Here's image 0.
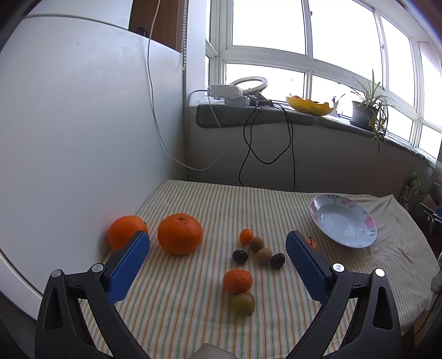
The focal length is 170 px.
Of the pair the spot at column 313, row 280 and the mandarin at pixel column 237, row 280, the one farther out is the mandarin at pixel column 237, row 280.
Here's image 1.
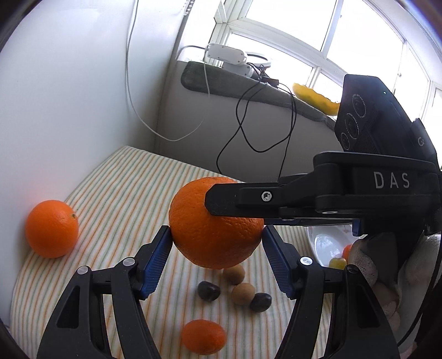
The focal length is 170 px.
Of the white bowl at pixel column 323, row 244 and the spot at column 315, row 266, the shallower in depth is the spot at column 315, row 266.
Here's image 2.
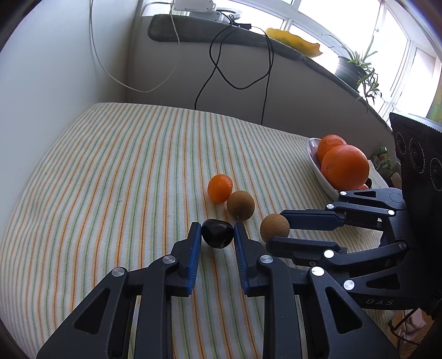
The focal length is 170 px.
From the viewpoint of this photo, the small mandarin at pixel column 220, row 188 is 155 millimetres away.
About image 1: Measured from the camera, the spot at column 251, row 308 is 148 millimetres away.
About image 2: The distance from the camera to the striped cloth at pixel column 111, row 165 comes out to 154 millimetres.
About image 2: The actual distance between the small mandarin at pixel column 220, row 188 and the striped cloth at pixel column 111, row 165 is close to 118 millimetres.
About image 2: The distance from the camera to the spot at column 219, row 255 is 127 millimetres.
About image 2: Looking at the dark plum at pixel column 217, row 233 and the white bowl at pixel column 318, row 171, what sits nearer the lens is the dark plum.
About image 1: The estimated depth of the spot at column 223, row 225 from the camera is 96 millimetres.
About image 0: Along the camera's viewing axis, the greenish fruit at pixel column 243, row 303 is 161 millimetres out.
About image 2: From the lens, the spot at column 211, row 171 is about 189 millimetres away.
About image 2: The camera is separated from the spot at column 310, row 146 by 248 millimetres.
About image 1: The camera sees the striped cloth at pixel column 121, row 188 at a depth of 231 millimetres.
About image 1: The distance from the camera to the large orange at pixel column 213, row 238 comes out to 95 millimetres.
